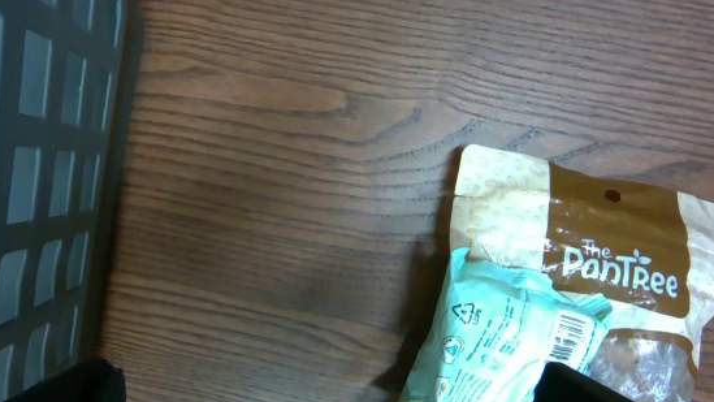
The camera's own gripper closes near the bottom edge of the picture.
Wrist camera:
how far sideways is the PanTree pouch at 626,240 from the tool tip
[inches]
5.7in right or so.
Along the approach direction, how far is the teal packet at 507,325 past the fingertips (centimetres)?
Roughly 7.4cm.
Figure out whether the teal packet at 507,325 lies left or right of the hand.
Right.
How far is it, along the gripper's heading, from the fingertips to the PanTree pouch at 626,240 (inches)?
4.1in from the fingertips.
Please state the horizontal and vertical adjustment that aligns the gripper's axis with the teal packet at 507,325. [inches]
Go 3.2in right and 1.7in down.
